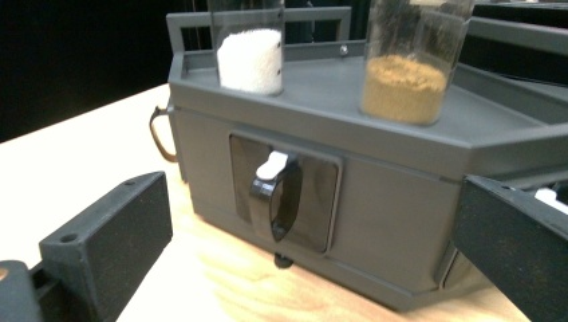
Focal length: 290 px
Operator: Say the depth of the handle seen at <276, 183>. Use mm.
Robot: About 143 mm.
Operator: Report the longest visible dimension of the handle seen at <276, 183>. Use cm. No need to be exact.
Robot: About 5 cm.
